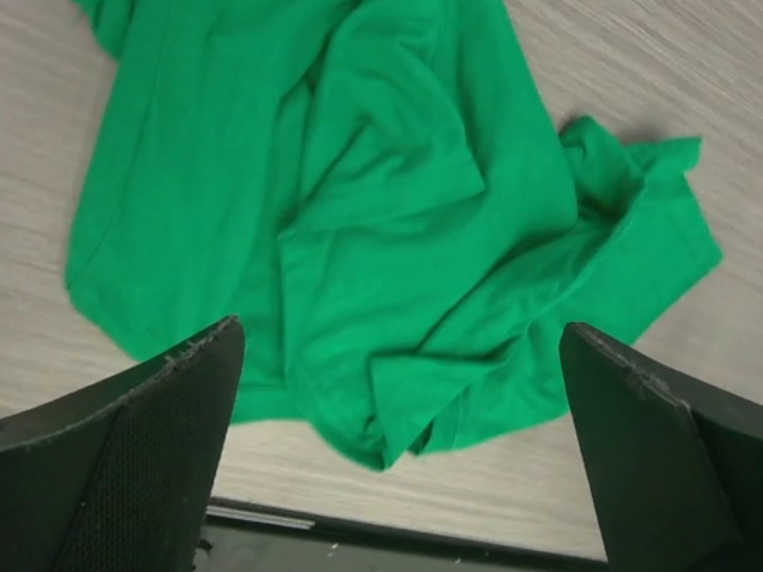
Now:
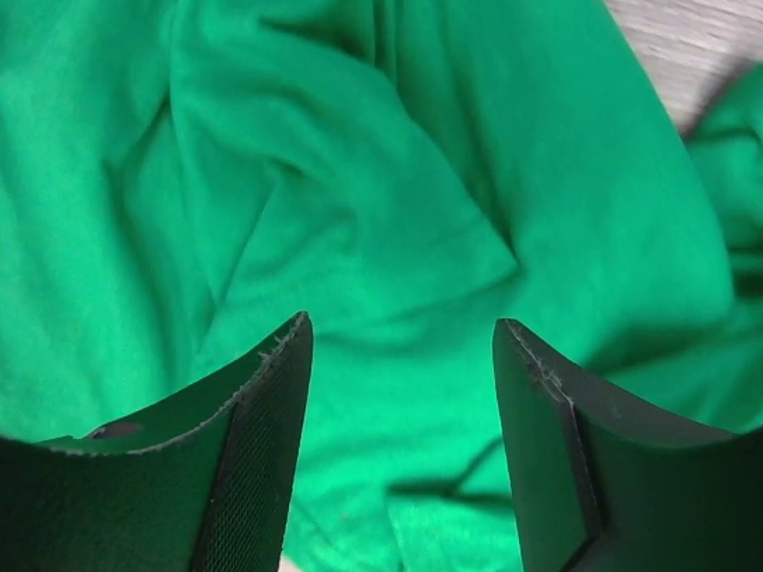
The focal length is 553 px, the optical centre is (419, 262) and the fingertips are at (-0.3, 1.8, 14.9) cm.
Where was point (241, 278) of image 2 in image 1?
[332, 181]
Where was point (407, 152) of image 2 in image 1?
[445, 120]
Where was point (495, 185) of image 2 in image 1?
[478, 145]
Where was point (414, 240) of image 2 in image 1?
[435, 169]
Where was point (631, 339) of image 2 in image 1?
[532, 234]
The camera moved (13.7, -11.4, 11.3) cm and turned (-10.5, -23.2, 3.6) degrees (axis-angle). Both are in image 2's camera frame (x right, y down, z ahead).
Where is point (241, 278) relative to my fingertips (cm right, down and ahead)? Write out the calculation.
Same point in image 1: (332, 181)
Lens distortion: small
With the camera's turn undone = (332, 181) rotated by (10.5, 23.2, -3.6) degrees = (552, 68)
Disparity in x = 552 - 241 = 311 px
Pixels from centre = 552 - 419 = 133 px
Depth = (focal length × move right - pixels from centre × move ahead) / disparity = (553 × 13.7 - 133 × 11.3) / 311 = (7576.1 - 1502.9) / 311 = 6073.2 / 311 = 19.5 cm
Right of the camera = (x - centre x) × depth / focal length = (241 - 419) × 19.5 / 553 = -6.3 cm
Down from the camera = (y - centre y) × depth / focal length = (278 - 262) × 19.5 / 553 = 0.6 cm
From the fingertips = (right, down, depth) - fingertips = (-6.3, 0.6, 19.5) - (-0.3, 1.8, 14.9) = (-6.0, -1.2, 4.6) cm
Is that point where the fingertips would close? no
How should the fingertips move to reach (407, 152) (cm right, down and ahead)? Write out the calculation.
Same point in image 1: (445, 120)
Lens distortion: small
With the camera's turn undone = (445, 120) rotated by (10.5, 23.2, -3.6) degrees = (684, -29)
Disparity in x = 684 - 407 = 277 px
Pixels from centre = 684 - 419 = 265 px
Depth = (focal length × move right - pixels from centre × move ahead) / disparity = (553 × 13.7 - 265 × 11.3) / 277 = (7576.1 - 2994.5) / 277 = 4581.6 / 277 = 16.5 cm
Right of the camera = (x - centre x) × depth / focal length = (407 - 419) × 16.5 / 553 = -0.4 cm
Down from the camera = (y - centre y) × depth / focal length = (152 - 262) × 16.5 / 553 = -3.3 cm
From the fingertips = (right, down, depth) - fingertips = (-0.4, -3.3, 16.5) - (-0.3, 1.8, 14.9) = (-0.1, -5.1, 1.6) cm
Is that point where the fingertips would close? no
